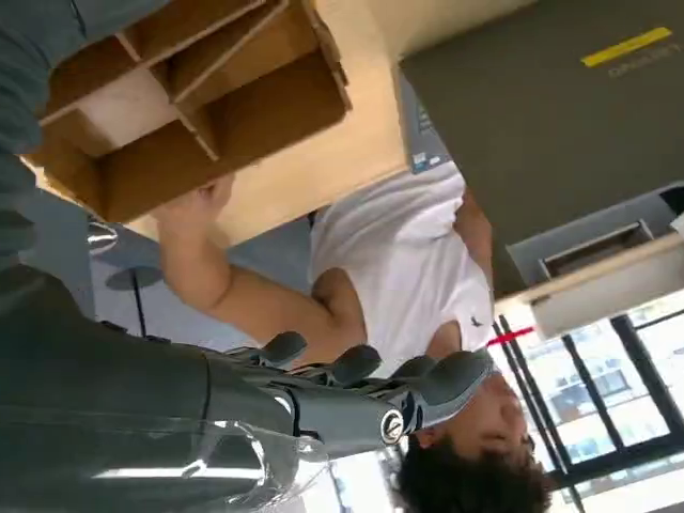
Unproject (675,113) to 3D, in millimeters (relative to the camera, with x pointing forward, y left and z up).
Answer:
(337, -246, 105)

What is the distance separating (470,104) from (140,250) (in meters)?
2.163

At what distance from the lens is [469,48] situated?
44.3 centimetres

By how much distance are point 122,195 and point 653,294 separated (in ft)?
9.349

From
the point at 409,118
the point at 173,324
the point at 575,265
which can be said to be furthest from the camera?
the point at 173,324

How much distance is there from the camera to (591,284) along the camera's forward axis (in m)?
2.556

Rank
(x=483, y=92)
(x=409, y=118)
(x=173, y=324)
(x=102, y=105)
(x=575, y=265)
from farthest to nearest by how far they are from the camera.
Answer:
(x=173, y=324), (x=575, y=265), (x=409, y=118), (x=483, y=92), (x=102, y=105)

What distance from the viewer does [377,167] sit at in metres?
0.657

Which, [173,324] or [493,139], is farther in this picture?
[173,324]

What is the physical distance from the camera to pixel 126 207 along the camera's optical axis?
1.076 feet

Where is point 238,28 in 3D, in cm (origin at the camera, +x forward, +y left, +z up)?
(26.1, 5.8, 12.9)

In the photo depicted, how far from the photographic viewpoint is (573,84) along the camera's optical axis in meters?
0.381

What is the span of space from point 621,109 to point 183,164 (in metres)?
0.331

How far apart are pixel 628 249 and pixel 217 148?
2.645m

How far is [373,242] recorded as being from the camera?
813 mm

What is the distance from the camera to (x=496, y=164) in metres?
0.362

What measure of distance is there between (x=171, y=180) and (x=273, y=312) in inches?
17.31

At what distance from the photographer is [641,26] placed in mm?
388

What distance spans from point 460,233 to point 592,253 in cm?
193.8

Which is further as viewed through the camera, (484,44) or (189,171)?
(484,44)

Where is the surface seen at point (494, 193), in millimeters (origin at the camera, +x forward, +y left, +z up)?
(347, -114, 47)

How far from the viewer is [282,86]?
32.1 centimetres

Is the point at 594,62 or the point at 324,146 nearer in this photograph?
the point at 594,62
